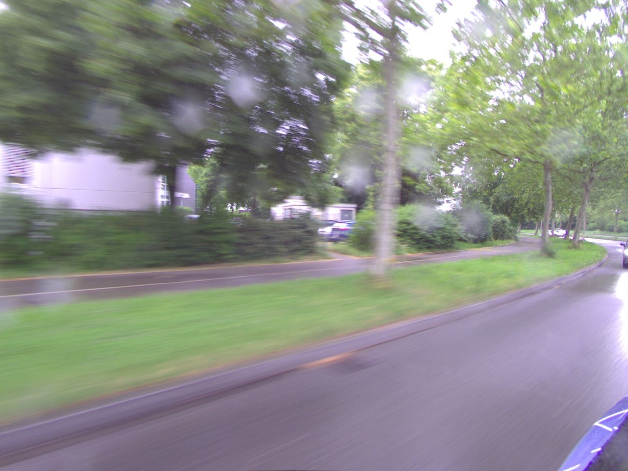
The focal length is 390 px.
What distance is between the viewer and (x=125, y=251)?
11.4m

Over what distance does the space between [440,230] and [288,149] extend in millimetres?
12552

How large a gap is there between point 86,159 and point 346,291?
55.8 ft

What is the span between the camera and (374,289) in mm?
8448

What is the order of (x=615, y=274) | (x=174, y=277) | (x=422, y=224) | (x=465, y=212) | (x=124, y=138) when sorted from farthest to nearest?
(x=465, y=212) → (x=422, y=224) → (x=615, y=274) → (x=124, y=138) → (x=174, y=277)

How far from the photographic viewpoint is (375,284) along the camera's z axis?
873 centimetres

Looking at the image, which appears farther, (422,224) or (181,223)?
(422,224)

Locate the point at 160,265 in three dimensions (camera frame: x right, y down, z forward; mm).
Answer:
(-4685, 895, 11662)

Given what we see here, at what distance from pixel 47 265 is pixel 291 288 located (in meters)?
7.02

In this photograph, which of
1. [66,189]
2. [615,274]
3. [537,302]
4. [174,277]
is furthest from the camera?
[66,189]

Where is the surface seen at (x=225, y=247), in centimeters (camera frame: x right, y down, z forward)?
(-313, 41, 1368)

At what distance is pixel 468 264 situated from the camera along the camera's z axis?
1482 cm

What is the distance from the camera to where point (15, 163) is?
18013mm

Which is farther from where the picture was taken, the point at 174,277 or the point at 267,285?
the point at 174,277

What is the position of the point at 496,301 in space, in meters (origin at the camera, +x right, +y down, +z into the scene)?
(3.90, 1.36, 8.57)

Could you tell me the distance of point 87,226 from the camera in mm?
10957

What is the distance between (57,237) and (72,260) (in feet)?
2.36

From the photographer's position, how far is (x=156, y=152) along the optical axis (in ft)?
38.3

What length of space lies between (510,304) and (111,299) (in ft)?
26.4

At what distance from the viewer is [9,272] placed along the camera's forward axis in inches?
356

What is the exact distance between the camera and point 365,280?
29.3 ft

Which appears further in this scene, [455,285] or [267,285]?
[455,285]

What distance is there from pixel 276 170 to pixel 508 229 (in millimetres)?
34721
